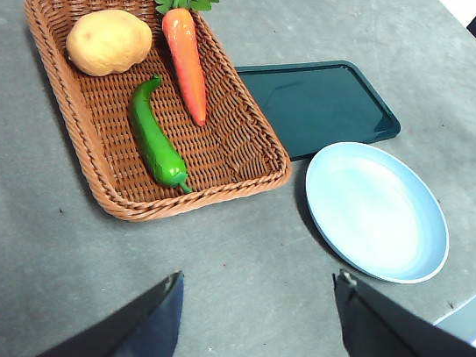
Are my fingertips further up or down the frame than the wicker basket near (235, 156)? The fingertips are further down in the frame.
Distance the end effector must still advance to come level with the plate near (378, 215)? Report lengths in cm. Close to 36.9 centimetres.
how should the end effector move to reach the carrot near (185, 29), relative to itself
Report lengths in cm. 8.7 centimetres to the left, 9.7 centimetres up and 38.9 centimetres forward in the gripper frame.
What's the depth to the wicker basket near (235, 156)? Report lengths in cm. 44.8 centimetres.
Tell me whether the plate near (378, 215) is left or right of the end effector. Right, as far as I can tell.
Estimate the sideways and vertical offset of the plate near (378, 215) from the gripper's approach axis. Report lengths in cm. The alignment correction needed for the plate near (378, 215) in the tool frame is 15.0 centimetres to the right and 12.3 centimetres down.
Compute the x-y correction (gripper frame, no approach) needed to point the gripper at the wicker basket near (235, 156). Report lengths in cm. To center the wicker basket near (235, 156) on the tool axis, the gripper moves 3.0 centimetres to the left and 3.7 centimetres down.
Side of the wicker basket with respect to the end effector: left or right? For the wicker basket, it's left.
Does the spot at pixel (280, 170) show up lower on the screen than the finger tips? No.
